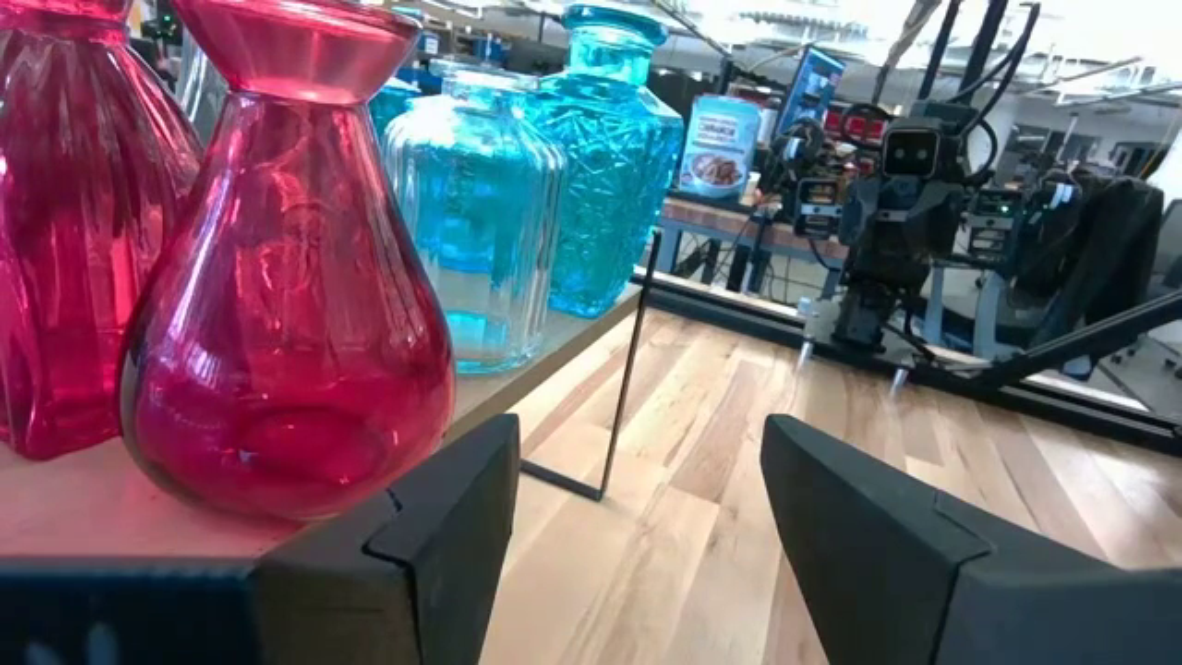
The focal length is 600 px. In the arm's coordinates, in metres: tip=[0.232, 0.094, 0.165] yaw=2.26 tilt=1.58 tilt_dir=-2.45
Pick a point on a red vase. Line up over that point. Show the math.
Red vase: at (100, 146)
Spot straight below the gripper: below the image
Gap right in the image: about -0.122 m
Gap up in the image: about 0.036 m
Image right, in the arm's axes = (cos(yaw), sin(yaw)) = (cos(2.26), sin(2.26)) = (-0.636, 0.772)
Image up, in the arm's axes = (-sin(yaw), cos(yaw)) = (-0.772, -0.636)
Move = gap right * image right + gap up * image up = -0.122 * (-0.636, 0.772) + 0.036 * (-0.772, -0.636) = (0.050, -0.117) m
New position = tip + move = (0.232, 0.094) + (0.050, -0.117) = (0.282, -0.023) m
Distance to move = sqrt(0.050^2 + (-0.117)^2) = 0.127 m
Lined up before the move (within 0.02 m)? 0.127 >= 0.02, so no
